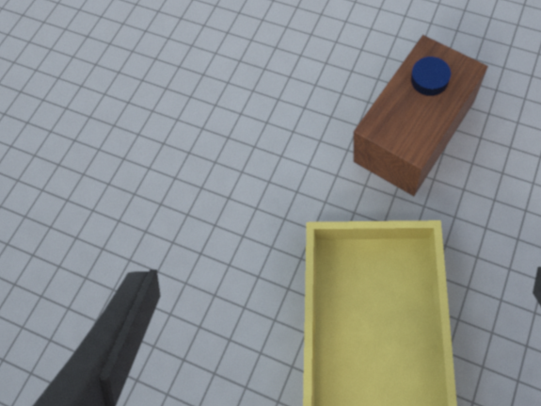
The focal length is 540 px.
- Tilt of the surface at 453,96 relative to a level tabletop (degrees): 0 deg
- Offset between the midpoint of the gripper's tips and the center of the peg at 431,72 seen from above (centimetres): 12cm
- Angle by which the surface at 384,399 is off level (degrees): 0 deg
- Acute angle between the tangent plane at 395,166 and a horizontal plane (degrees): 90 deg
